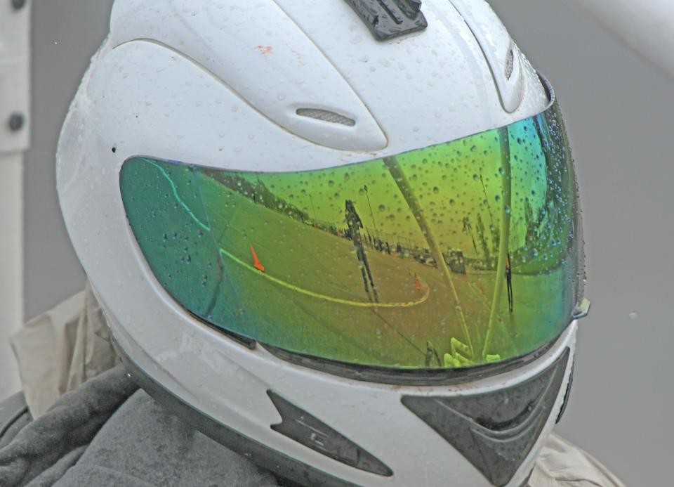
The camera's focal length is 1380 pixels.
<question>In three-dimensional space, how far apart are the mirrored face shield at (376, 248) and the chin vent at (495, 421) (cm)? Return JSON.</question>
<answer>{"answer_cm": 11.9}</answer>
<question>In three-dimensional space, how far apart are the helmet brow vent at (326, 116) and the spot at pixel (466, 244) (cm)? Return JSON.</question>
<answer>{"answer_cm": 9.9}</answer>
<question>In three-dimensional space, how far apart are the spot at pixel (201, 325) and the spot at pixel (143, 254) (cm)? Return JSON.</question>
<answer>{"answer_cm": 5.0}</answer>
